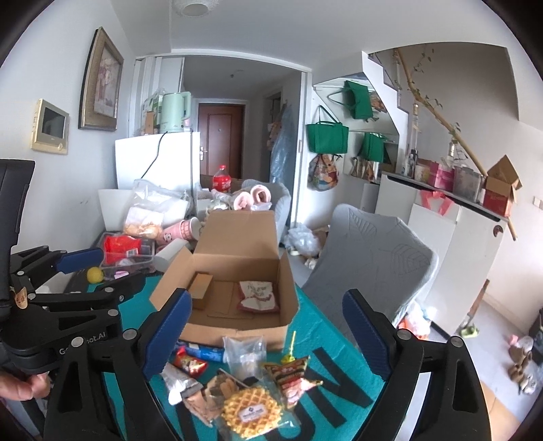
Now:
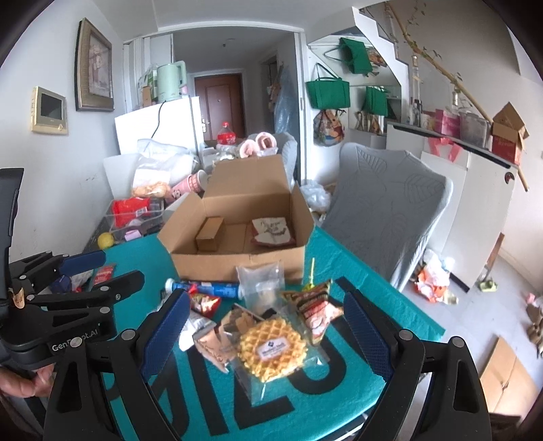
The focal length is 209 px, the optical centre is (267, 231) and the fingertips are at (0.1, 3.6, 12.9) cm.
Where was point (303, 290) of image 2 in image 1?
[283, 361]
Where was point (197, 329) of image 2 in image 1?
[185, 388]
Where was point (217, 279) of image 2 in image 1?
[204, 342]
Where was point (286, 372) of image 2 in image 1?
[263, 432]
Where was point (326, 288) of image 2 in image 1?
[303, 365]
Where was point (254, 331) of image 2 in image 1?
[237, 398]
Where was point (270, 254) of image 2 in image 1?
[255, 329]
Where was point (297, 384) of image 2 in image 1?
[272, 440]
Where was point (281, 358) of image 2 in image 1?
[259, 421]
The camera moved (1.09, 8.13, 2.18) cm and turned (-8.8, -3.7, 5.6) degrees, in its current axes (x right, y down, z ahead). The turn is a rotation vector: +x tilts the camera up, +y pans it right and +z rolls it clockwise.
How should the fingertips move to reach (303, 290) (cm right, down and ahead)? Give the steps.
Same point in image 1: (283, 361)
Lens distortion: too large to triangulate
Estimated depth ~ 33.8 cm
Right of the camera ~ 6.1 cm
Down from the camera ~ 9.8 cm
From the fingertips = (right, down, depth) - fingertips = (6.1, 9.8, 33.8) - (0.1, 3.6, 12.9) = (6.0, 6.2, 20.9) cm
Would the fingertips close on that exact spot? no
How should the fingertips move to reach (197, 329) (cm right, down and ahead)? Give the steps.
Same point in image 1: (185, 388)
Lens distortion: too large to triangulate
Estimated depth ~ 27.4 cm
Right of the camera ~ -10.3 cm
Down from the camera ~ 14.6 cm
From the fingertips = (right, down, depth) - fingertips = (-10.3, 14.6, 27.4) - (0.1, 3.6, 12.9) = (-10.4, 11.0, 14.5) cm
Would the fingertips close on that exact spot? no
